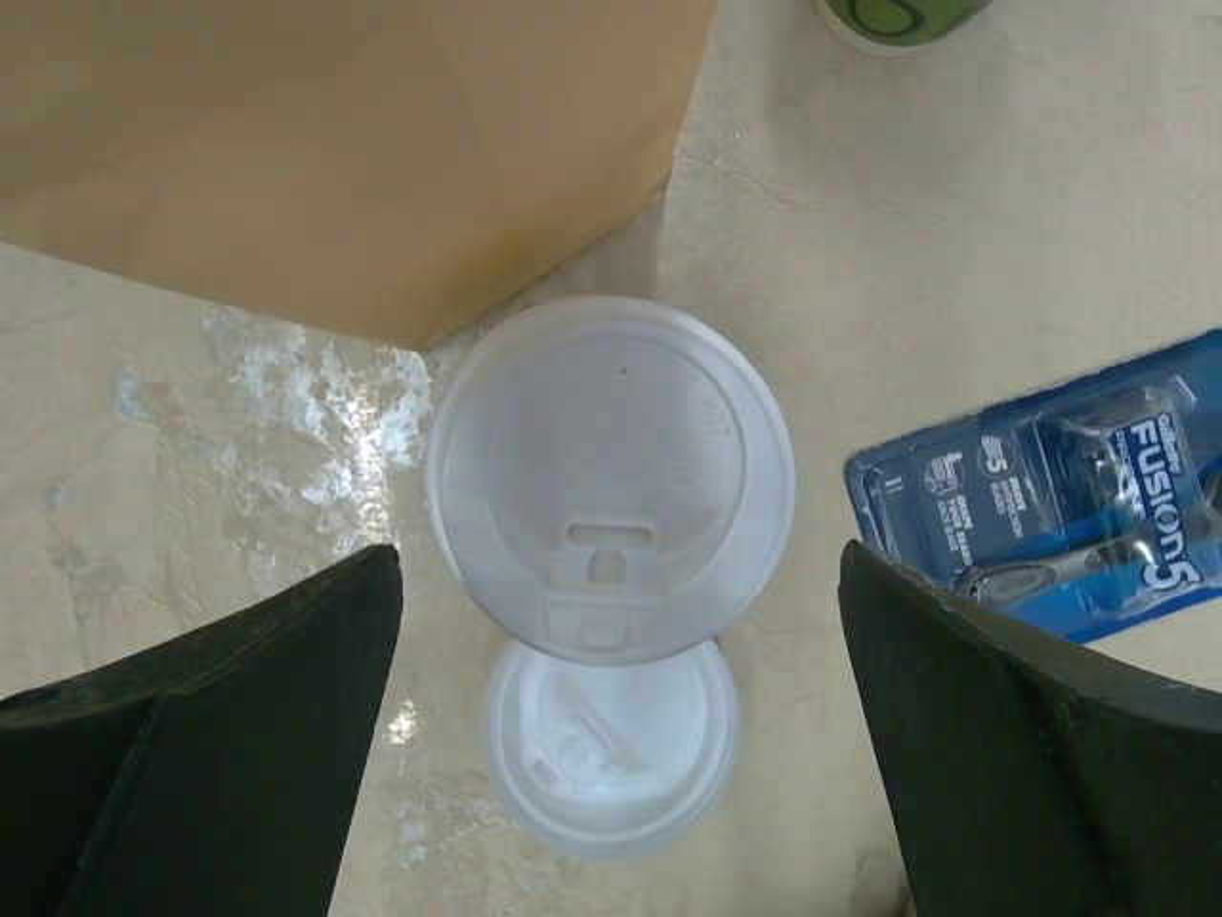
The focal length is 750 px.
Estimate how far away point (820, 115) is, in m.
0.28
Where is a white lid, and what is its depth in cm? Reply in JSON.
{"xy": [613, 453], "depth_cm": 17.0}
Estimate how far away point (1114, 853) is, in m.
0.07
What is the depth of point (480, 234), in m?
0.20
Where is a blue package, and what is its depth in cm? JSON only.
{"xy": [1062, 505], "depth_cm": 29.1}
